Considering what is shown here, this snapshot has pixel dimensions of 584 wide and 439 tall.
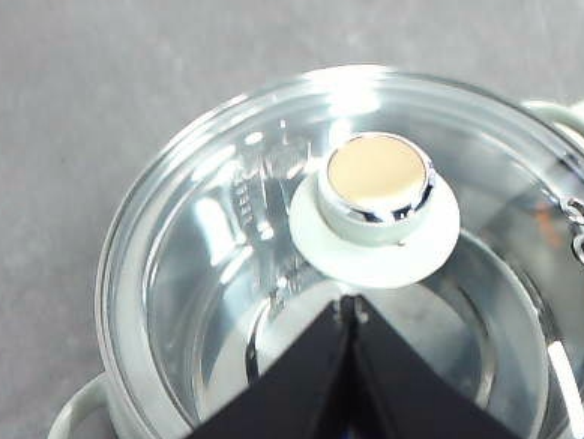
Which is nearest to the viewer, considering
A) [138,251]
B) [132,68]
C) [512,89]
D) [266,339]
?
[138,251]

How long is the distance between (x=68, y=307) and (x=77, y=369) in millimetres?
46

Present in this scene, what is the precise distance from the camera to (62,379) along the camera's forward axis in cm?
43.1

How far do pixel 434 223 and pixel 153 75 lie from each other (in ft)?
1.274

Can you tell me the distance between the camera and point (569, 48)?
0.584 meters

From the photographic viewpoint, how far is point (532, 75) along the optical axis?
1.860 feet

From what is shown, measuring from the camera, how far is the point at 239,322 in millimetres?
401

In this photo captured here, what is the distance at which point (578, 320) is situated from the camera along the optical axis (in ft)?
1.059

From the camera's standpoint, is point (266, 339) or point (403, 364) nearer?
point (403, 364)

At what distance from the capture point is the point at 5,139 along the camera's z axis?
56.2 cm

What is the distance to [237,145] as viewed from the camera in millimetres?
369

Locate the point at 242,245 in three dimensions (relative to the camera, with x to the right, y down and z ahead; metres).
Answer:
(-0.028, 0.015, 0.388)

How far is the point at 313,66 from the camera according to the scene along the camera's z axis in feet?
1.933

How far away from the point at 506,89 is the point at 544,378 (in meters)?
0.288

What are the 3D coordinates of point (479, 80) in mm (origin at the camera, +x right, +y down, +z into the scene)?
(160, -119, 566)

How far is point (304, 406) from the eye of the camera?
0.090 meters

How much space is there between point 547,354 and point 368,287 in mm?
140

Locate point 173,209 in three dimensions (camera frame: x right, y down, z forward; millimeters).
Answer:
(-59, -5, 348)

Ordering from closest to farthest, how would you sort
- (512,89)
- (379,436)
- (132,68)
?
(379,436)
(512,89)
(132,68)

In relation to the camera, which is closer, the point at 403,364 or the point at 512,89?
the point at 403,364

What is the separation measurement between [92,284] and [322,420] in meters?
0.402

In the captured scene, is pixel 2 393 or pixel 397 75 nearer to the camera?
pixel 397 75

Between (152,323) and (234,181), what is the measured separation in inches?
3.75
